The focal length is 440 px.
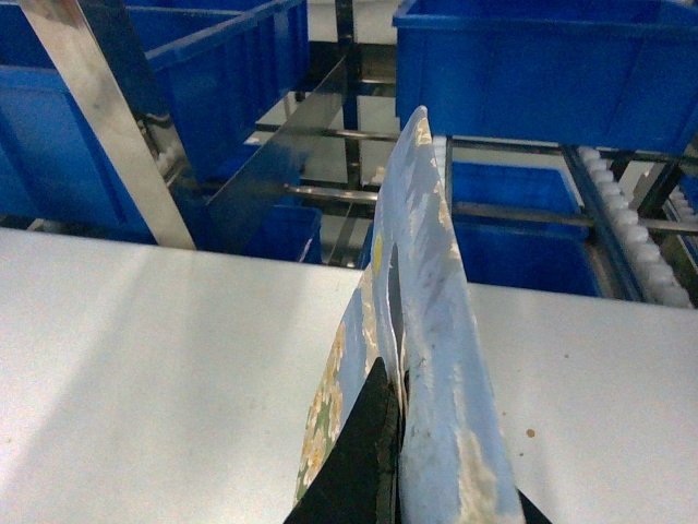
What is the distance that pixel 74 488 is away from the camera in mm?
261

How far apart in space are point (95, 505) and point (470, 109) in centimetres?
64.5

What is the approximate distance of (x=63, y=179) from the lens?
439 mm

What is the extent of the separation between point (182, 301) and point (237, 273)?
0.047 meters

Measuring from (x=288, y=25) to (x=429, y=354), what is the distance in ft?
2.852

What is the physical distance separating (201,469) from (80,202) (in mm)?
335

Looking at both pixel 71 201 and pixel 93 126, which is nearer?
pixel 93 126

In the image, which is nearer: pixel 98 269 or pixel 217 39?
pixel 98 269

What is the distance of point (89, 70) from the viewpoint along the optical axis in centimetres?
25.7

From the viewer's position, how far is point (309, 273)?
1.164ft

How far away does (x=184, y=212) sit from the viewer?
13.95 inches

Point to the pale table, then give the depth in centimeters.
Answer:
(164, 350), 31.7 centimeters

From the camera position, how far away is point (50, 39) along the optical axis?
24.7cm

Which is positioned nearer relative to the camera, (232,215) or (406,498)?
(406,498)

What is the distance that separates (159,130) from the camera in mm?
307

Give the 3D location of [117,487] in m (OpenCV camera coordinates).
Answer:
(-0.145, 0.129, 0.260)

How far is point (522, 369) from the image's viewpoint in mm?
295

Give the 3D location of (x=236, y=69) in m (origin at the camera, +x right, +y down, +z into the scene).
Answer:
(-0.173, -0.286, 0.611)
